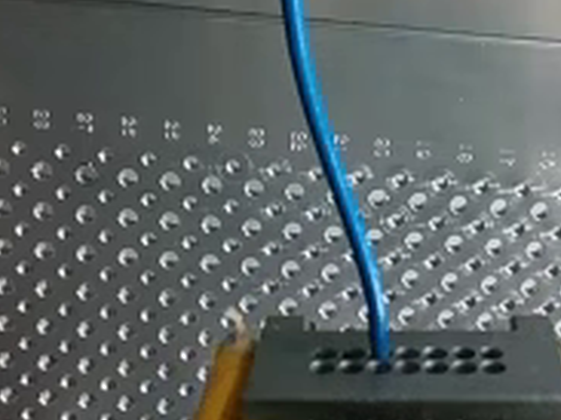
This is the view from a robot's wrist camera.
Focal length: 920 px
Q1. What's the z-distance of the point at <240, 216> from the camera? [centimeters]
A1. 45.5 cm

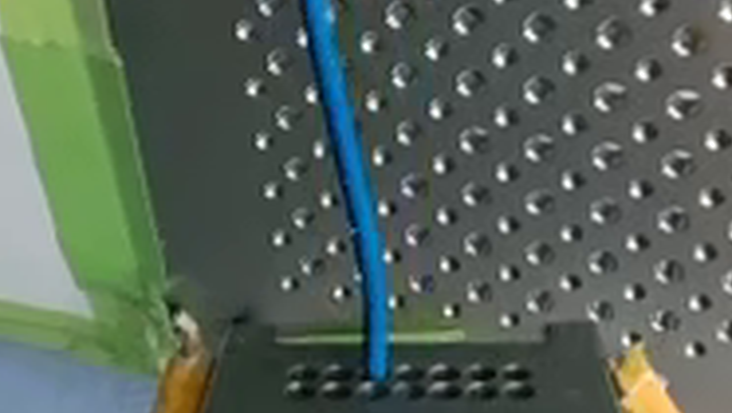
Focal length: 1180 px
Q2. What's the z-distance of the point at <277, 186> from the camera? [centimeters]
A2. 39.9 cm

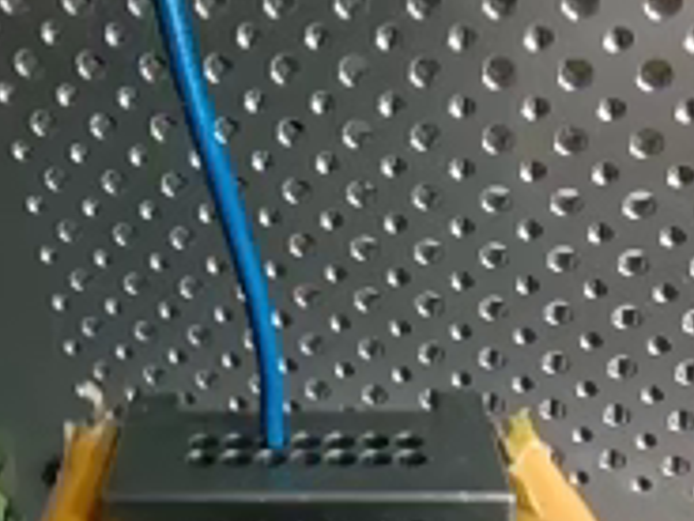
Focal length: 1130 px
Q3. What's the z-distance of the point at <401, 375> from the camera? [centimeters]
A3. 38.8 cm

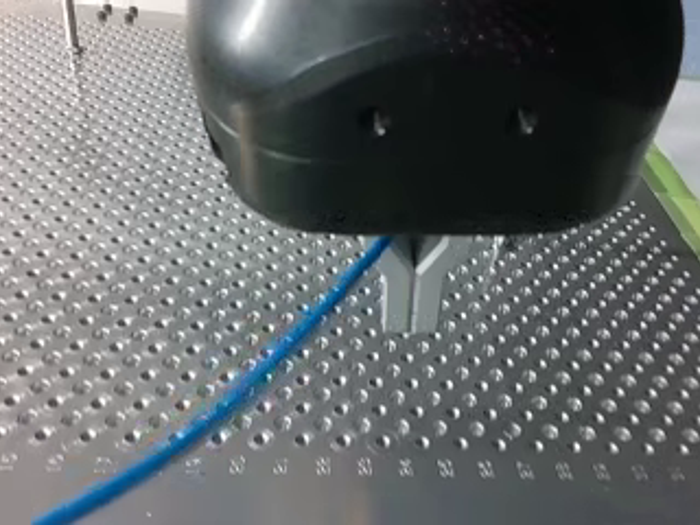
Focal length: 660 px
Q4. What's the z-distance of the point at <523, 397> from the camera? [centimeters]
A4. 36.5 cm

